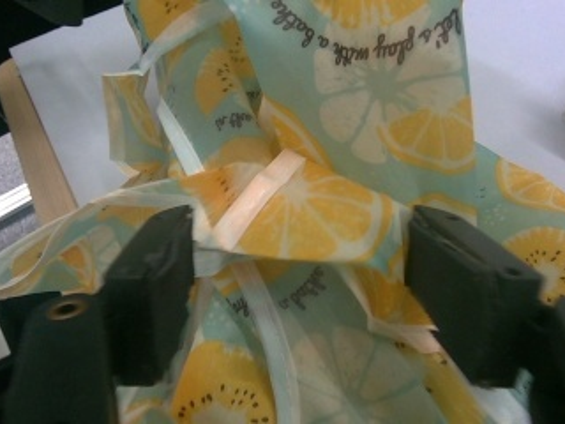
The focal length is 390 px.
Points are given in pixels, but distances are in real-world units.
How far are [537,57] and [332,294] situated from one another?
26.5 centimetres

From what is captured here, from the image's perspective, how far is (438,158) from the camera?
3.88 inches

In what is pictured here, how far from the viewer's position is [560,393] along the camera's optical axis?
2.45 inches

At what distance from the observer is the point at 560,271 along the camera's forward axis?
15.4 cm

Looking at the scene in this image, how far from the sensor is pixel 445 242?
3.23 inches

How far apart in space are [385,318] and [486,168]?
13.7 cm

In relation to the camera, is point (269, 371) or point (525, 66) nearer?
point (269, 371)

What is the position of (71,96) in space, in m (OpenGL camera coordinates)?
(-0.178, 0.098, -0.315)

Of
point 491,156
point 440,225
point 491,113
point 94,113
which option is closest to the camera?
point 440,225

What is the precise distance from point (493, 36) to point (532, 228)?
187 mm

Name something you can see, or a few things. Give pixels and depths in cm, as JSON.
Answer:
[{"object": "lemon-print cloth", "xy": [354, 133], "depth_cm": 9.9}, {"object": "pale binding tape", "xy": [251, 207], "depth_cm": 9.3}]

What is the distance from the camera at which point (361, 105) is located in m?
0.097

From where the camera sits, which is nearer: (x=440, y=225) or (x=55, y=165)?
(x=440, y=225)

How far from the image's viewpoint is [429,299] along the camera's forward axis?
0.086m

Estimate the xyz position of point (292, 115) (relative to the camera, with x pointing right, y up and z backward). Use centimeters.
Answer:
(0.2, 2.5, -10.0)

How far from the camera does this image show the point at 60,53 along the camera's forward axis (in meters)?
0.353

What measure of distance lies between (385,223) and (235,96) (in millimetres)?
58

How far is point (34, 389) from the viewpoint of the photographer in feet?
0.157
